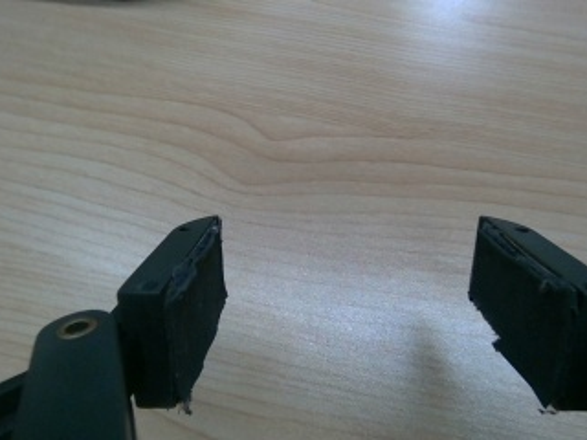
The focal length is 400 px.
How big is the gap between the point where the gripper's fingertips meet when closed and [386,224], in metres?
0.041

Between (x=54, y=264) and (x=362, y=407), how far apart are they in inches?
4.71

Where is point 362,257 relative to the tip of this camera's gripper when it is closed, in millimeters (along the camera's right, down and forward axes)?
(10, 7, 30)

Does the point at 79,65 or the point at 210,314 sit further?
the point at 79,65

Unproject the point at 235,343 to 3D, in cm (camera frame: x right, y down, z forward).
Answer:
(-1.8, 4.0, 13.0)

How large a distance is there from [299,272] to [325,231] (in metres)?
0.018

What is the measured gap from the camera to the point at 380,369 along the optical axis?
0.399ft

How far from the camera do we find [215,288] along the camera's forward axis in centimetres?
9.1

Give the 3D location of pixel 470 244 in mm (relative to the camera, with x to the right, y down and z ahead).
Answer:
(64, 9, 140)

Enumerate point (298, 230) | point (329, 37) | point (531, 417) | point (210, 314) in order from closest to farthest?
point (210, 314) < point (531, 417) < point (298, 230) < point (329, 37)

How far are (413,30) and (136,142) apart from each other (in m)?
0.149

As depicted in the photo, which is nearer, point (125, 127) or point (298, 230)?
point (298, 230)

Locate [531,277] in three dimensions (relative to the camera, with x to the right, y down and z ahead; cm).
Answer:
(4.5, 1.1, 7.3)

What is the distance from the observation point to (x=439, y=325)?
0.127 metres

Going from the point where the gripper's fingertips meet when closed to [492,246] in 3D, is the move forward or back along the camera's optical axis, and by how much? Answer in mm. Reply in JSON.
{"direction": "back", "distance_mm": 26}

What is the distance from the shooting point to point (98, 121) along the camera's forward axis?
187 mm

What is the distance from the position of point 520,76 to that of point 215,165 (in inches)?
5.77

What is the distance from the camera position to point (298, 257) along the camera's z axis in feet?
0.471

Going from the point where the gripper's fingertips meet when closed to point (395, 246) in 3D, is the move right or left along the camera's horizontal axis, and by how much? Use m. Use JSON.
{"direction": "right", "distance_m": 0.022}

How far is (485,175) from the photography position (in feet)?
0.506

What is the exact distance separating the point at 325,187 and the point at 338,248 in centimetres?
2.7

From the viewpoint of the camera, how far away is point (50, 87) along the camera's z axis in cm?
20.2

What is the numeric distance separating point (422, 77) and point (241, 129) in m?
0.089

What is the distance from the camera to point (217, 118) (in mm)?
182

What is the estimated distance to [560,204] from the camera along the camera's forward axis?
145 mm

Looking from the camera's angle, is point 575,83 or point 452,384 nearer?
point 452,384

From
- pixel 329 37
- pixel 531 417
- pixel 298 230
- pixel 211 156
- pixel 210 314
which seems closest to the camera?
pixel 210 314
